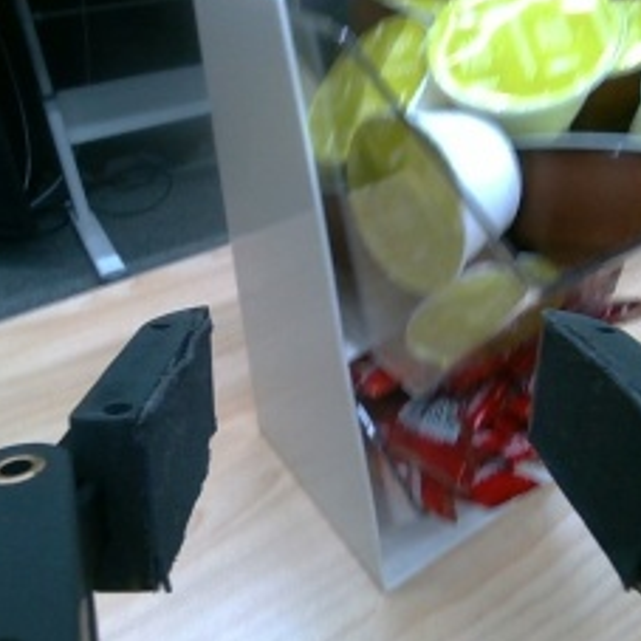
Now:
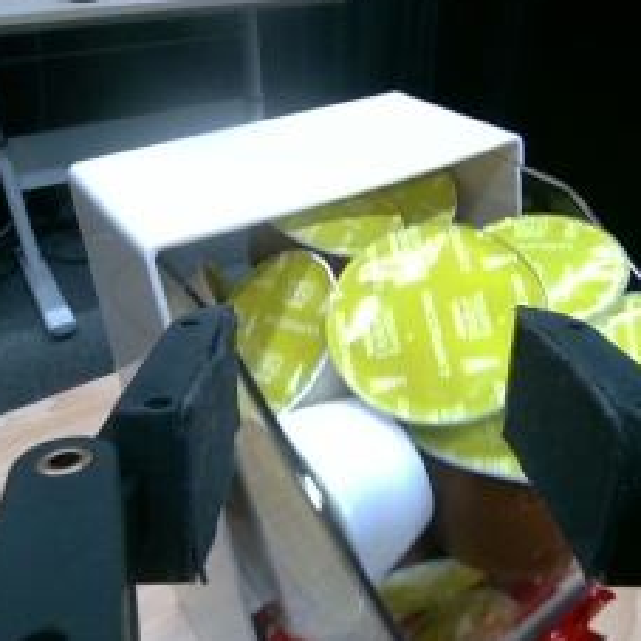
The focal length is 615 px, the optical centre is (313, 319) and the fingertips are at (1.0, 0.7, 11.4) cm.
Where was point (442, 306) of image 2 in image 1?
[527, 27]
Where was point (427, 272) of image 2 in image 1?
[513, 8]
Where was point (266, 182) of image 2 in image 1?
out of view
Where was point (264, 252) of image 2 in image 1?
[362, 26]
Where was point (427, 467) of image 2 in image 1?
[519, 161]
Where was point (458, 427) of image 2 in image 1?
[546, 112]
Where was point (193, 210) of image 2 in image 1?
out of view
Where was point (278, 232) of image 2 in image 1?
[375, 3]
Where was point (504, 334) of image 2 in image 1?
[581, 43]
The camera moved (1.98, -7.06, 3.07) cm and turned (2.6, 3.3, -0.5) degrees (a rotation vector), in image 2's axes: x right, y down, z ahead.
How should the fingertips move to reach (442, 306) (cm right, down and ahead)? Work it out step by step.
In image 1: (527, 27)
Lens distortion: small
Corrected for the turn = (527, 27) rotated by (-2.6, -3.3, 0.5) degrees = (487, 67)
Parallax in y = 67 − 306 = -239 px
Pixels from centre = 67 − 319 = -252 px
Depth = (focal length × move down − pixels from centre × move ahead) / parallax = (615 × (-7.06) − (-252) × 3.07) / (-239) = (-4341.9 − (-773.64)) / (-239) = -3568.26 / (-239) = 14.9 cm
Right of the camera = (x − centre x) × depth / focal length = (442 − 313) × 14.9 / 615 = 3.1 cm
Down from the camera = (y − centre y) × depth / focal length = (306 − 319) × 14.9 / 615 = -0.3 cm
Offset = (right, down, depth) − fingertips = (3.1, -0.3, 14.9) − (1.0, 0.7, 11.4) = (2.1, -1.0, 3.5) cm
Between the fingers? no
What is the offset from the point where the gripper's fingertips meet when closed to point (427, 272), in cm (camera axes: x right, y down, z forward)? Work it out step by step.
In image 1: (513, 8)
Lens distortion: small
Corrected for the turn = (513, 8) rotated by (-2.6, -3.3, 0.5) degrees = (473, 49)
Parallax in y = 49 − 272 = -223 px
Pixels from centre = 49 − 319 = -270 px
Depth = (focal length × move down − pixels from centre × move ahead) / parallax = (615 × (-7.06) − (-270) × 3.07) / (-223) = (-4341.9 − (-828.9)) / (-223) = -3513 / (-223) = 15.8 cm
Right of the camera = (x − centre x) × depth / focal length = (427 − 313) × 15.8 / 615 = 2.9 cm
Down from the camera = (y − centre y) × depth / focal length = (272 − 319) × 15.8 / 615 = -1.2 cm
Offset = (right, down, depth) − fingertips = (2.9, -1.2, 15.8) − (1.0, 0.7, 11.4) = (1.9, -1.9, 4.4) cm
Between the fingers? no
